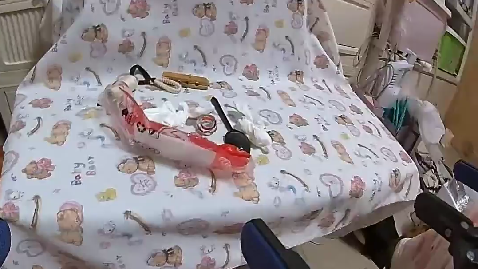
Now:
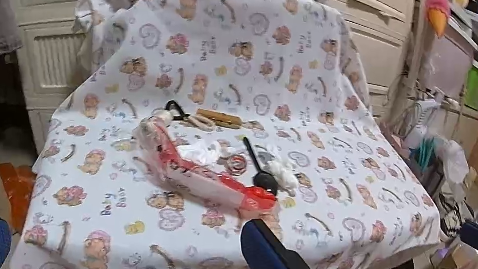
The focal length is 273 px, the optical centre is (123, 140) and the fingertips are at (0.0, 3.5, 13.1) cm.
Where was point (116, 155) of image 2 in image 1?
[82, 124]
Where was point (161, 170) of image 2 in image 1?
[128, 134]
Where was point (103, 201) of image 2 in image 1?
[72, 171]
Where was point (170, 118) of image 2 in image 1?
[135, 83]
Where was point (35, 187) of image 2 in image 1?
[3, 164]
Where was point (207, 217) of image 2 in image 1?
[180, 179]
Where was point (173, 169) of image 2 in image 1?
[140, 132]
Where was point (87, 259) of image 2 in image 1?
[61, 232]
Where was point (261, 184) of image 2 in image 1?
[233, 142]
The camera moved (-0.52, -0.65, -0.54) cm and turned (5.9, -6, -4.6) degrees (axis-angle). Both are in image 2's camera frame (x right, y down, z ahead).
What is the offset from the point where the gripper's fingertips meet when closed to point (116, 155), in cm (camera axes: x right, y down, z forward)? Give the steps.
In image 1: (82, 124)
Lens distortion: small
With the camera's turn undone = (82, 124) rotated by (-5.9, 6, 4.6) degrees = (111, 150)
Parallax in x = 111 - 116 = -5 px, too small to triangulate
Estimated depth ≈ 33.2 cm
Right of the camera = (x - centre x) · depth / focal length = (116 - 123) · 33.2 / 273 = -0.9 cm
Down from the camera = (y - centre y) · depth / focal length = (155 - 140) · 33.2 / 273 = 1.8 cm
Offset = (right, down, depth) - fingertips = (-0.9, 1.8, 33.2) - (0.0, 3.5, 13.1) = (-0.9, -1.7, 20.1) cm
Between the fingers? no
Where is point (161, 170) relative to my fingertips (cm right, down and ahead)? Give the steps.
In image 1: (128, 134)
Lens distortion: small
With the camera's turn undone = (128, 134) rotated by (-5.9, 6, 4.6) degrees = (156, 164)
Parallax in y = 164 - 170 = -6 px, too small to triangulate
Estimated depth ≈ 27.6 cm
Right of the camera = (x - centre x) · depth / focal length = (161 - 123) · 27.6 / 273 = 3.8 cm
Down from the camera = (y - centre y) · depth / focal length = (170 - 140) · 27.6 / 273 = 3.0 cm
Offset = (right, down, depth) - fingertips = (3.8, 3.0, 27.6) - (0.0, 3.5, 13.1) = (3.8, -0.5, 14.5) cm
Between the fingers? no
